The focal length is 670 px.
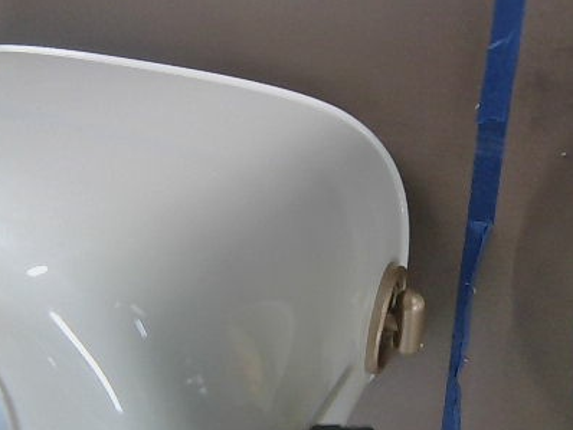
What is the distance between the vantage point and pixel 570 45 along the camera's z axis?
220 mm

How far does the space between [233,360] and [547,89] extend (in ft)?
0.497

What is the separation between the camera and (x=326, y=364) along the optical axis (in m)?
0.178

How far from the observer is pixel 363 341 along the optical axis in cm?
20.8

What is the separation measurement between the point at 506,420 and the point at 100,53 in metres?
0.236

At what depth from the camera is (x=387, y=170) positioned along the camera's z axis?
23.8 cm

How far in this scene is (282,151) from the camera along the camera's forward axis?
0.192m

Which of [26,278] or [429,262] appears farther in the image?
[429,262]

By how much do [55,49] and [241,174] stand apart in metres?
0.169

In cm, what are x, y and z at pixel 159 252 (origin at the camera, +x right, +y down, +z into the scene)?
(-2.7, 0.8, 13.9)

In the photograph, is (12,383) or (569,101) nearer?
(12,383)

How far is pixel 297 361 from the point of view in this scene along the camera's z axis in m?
0.163

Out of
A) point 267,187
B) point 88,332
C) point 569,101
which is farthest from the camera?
point 569,101

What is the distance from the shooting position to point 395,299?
0.729ft

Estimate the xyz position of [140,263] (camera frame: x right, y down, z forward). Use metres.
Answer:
(-0.030, 0.010, 0.135)

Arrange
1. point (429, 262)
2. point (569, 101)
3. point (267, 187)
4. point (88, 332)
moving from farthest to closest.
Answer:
1. point (429, 262)
2. point (569, 101)
3. point (267, 187)
4. point (88, 332)

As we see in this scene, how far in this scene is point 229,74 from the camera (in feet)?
0.897

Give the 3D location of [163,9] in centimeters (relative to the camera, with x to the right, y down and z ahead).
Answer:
(-5.0, -8.4, 27.5)

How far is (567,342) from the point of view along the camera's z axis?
0.255m

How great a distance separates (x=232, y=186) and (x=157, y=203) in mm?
23

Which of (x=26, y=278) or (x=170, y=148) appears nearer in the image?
(x=26, y=278)

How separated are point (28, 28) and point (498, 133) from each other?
21.2 cm

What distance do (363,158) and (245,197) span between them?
70 mm
